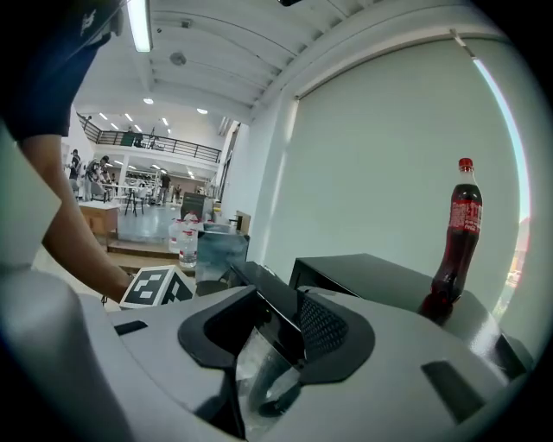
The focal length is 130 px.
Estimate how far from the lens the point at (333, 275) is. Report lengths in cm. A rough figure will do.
18 cm.

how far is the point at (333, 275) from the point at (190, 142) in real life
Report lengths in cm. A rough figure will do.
717 cm.

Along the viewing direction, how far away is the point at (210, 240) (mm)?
1140 mm.

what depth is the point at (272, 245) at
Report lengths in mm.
1368 mm.

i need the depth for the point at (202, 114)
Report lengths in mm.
4374 mm.

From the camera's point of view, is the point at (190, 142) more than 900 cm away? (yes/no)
No.

